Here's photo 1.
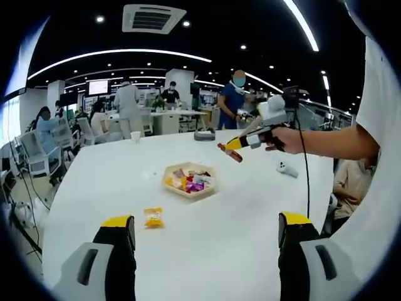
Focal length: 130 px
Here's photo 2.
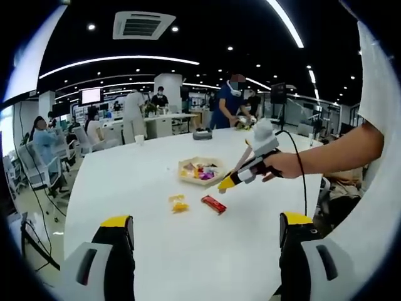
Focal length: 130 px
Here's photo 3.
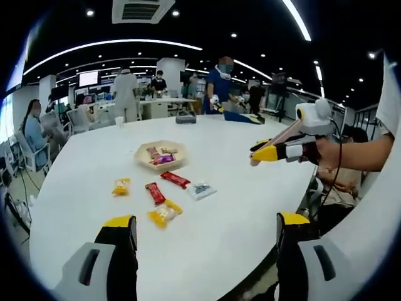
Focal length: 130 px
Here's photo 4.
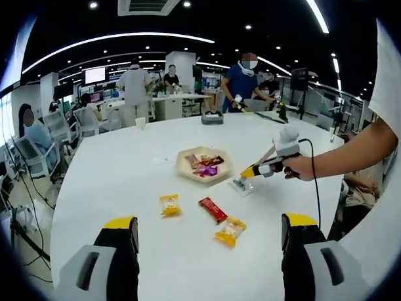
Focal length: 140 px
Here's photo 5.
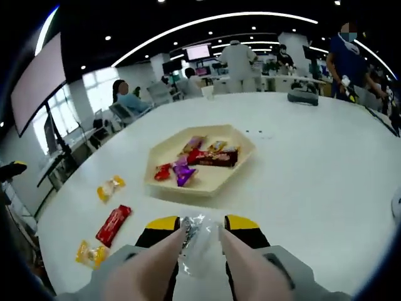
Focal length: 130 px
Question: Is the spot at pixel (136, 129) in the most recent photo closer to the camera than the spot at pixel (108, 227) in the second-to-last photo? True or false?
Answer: False.

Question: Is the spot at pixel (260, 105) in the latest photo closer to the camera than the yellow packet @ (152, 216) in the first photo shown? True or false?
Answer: False.

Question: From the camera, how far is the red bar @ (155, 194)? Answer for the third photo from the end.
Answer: About 32.1 centimeters.

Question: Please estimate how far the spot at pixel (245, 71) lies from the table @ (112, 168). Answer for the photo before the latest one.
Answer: About 161.3 centimeters.

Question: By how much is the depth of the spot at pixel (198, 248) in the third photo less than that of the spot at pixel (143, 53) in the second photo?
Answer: 255.0 centimeters.

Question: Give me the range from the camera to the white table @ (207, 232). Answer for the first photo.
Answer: About 29.2 centimeters.

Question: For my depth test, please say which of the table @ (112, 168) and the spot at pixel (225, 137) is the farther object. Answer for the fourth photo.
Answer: The spot at pixel (225, 137).

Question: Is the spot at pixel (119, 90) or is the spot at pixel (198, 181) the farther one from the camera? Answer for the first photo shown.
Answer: The spot at pixel (119, 90).

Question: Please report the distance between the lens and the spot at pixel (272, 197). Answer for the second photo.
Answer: About 41.8 centimeters.

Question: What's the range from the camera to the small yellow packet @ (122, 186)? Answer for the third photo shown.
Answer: About 31.7 centimeters.

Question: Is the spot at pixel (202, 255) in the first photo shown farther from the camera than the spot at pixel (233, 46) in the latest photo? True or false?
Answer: False.

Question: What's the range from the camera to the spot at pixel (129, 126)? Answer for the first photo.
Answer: About 208.5 centimeters.

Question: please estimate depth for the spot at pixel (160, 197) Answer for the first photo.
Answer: About 39.8 centimeters.

